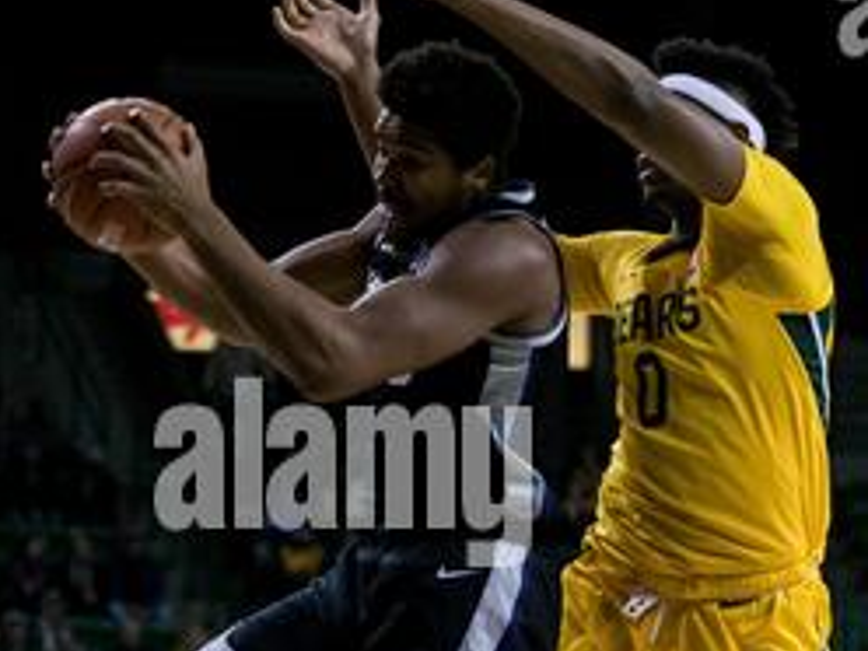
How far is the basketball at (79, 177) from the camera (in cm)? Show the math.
Endpoints: (114, 99), (114, 253)
Actual size ≈ 28.8 cm
Size in pixels = 253 − 99 = 154 px
Focal length ≈ 2730 px
Distance = focal length × actual size / size in pixels = 2730 × 28.8 / 154 = 510.5 cm
